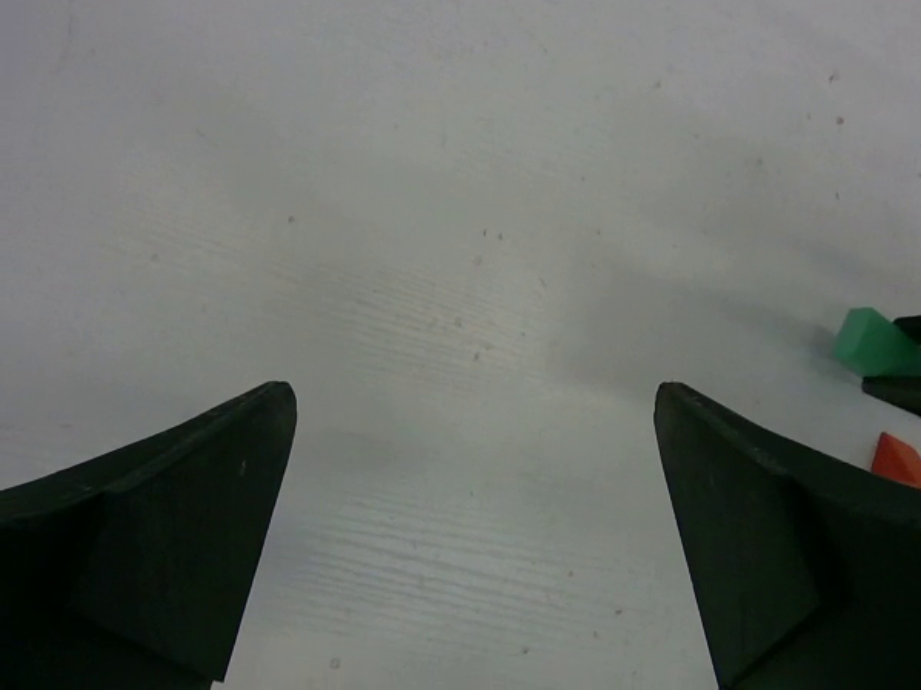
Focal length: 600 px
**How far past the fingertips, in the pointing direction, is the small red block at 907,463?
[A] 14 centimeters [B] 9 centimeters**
B

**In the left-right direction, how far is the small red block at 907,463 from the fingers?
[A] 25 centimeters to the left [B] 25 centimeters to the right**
B

